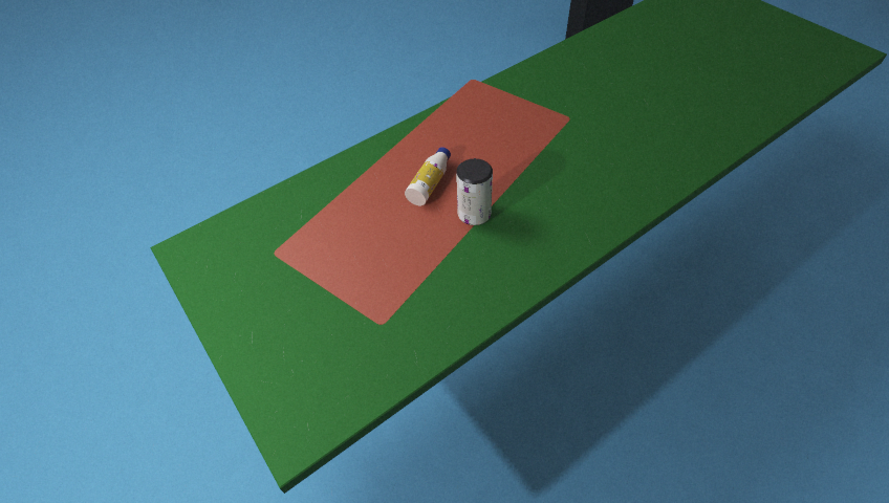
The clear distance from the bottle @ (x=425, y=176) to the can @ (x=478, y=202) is 0.062 m.
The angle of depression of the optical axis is 52 deg.
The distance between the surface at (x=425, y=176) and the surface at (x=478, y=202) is 0.142 m.
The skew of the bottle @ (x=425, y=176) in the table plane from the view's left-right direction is 65 deg.
